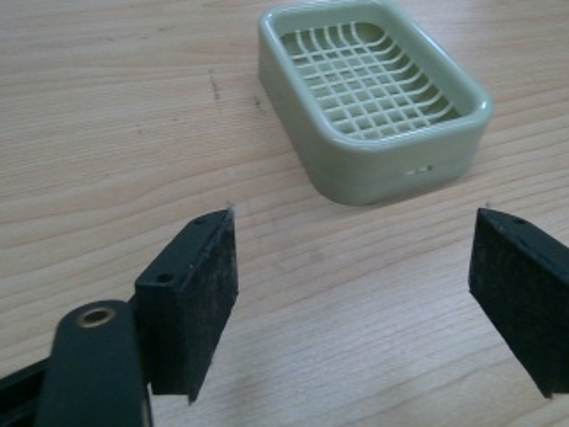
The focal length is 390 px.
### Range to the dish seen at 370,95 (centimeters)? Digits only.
19.4

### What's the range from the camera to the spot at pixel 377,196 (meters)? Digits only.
0.172

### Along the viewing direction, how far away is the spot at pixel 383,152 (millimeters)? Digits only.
152

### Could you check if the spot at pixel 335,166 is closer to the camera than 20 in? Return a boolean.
True

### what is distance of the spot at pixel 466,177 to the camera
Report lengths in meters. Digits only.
0.184

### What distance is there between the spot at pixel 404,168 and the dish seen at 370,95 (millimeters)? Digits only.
51

